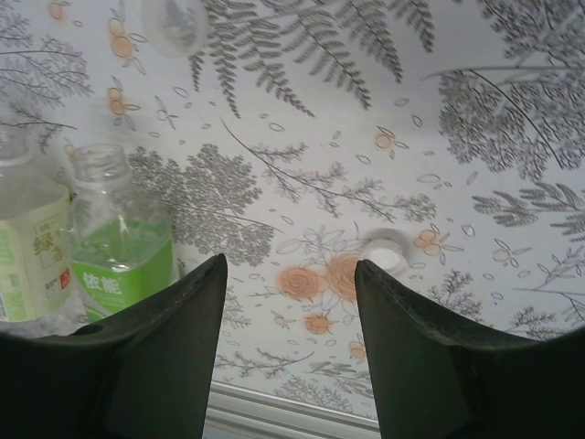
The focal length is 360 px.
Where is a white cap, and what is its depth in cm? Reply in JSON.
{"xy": [382, 251], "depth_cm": 21.5}
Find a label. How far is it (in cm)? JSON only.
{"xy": [35, 278], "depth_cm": 25.8}
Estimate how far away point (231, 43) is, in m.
0.185
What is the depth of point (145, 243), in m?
0.229
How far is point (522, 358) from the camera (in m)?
0.045
